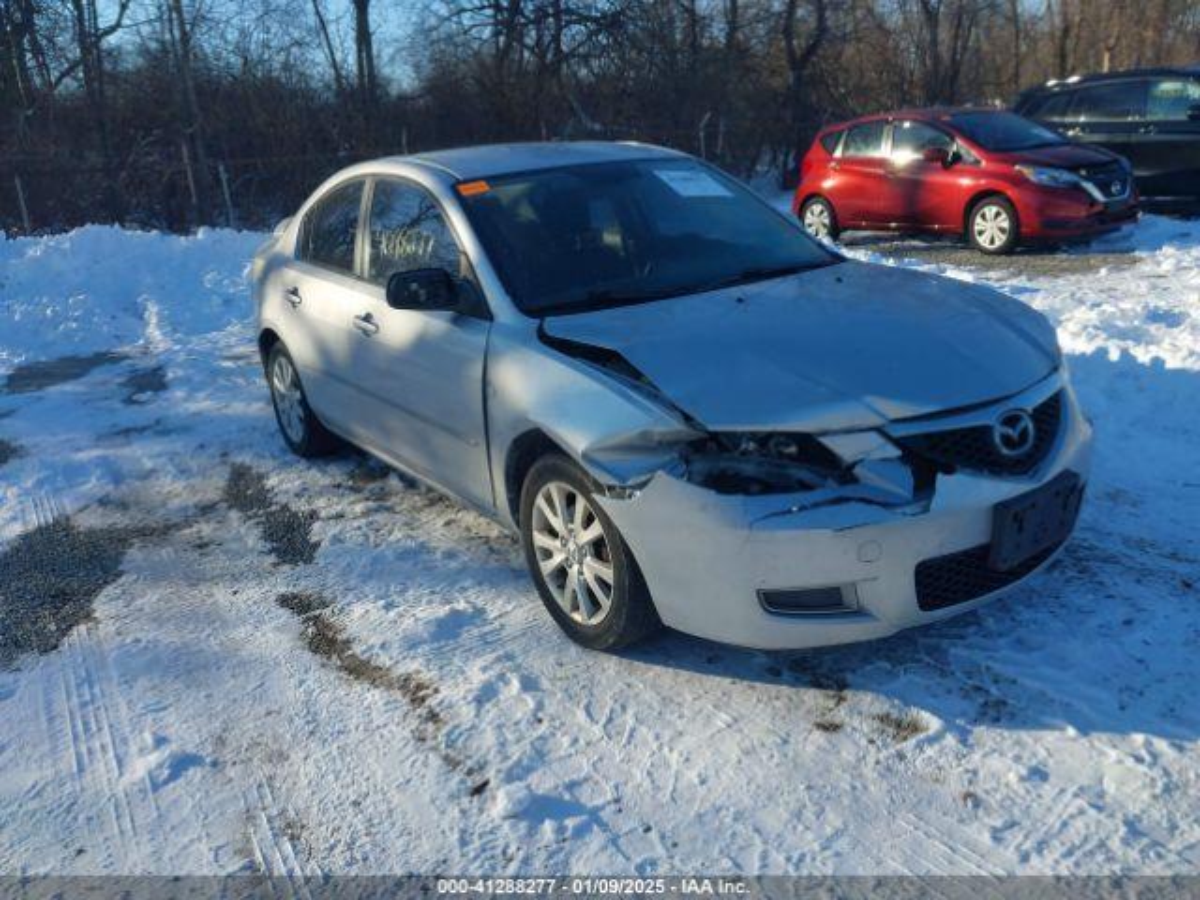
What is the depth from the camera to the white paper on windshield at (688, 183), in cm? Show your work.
Edge pixels: (655, 170), (731, 195)
Actual size parallel to the image plane ≈ 36.6 cm
Size in pixels = sqrt((731 - 655)^2 + (195 - 170)^2) = 80 px
Focal length ≈ 1050 px
Distance = focal length * actual size / size in pixels = 1050 * 36.6 / 80 = 480.4 cm
